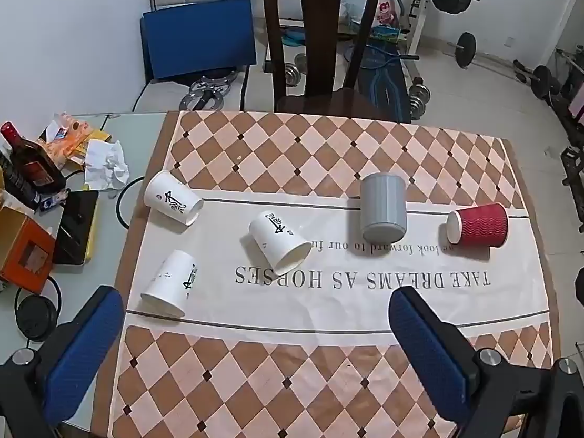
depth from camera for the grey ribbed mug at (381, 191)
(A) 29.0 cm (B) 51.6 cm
B

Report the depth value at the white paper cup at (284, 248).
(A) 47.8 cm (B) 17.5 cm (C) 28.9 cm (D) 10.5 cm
A

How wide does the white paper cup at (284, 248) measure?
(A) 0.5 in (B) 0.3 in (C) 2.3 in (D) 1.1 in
C

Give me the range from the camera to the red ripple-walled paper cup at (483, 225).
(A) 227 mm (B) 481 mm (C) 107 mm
B

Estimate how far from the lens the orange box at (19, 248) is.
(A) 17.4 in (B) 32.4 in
A

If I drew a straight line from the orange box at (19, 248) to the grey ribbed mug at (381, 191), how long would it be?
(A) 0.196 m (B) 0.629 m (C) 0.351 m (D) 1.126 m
B

